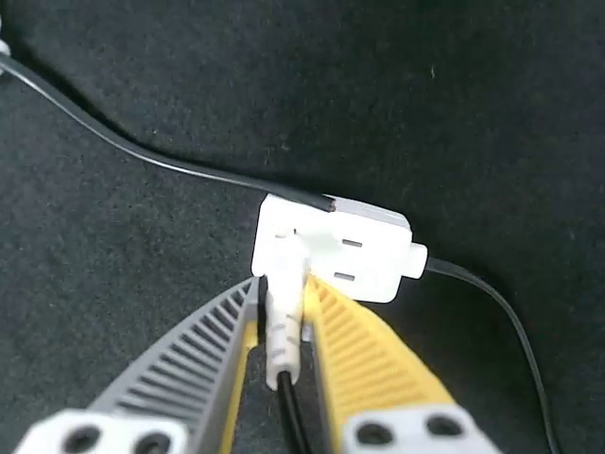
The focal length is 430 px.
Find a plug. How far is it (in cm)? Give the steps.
Position in the image: (360, 246)
Edge pixels: (258, 226), (423, 266)
Size in pixels = √((423 - 258)² + (266 - 226)²) = 170 px
True size ≈ 5.9 cm
Distance from the camera = focal length × true size / size in pixels = 430 × 5.9 / 170 = 14.9 cm
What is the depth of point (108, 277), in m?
0.169
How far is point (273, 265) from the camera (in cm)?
13.5
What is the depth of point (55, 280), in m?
0.170
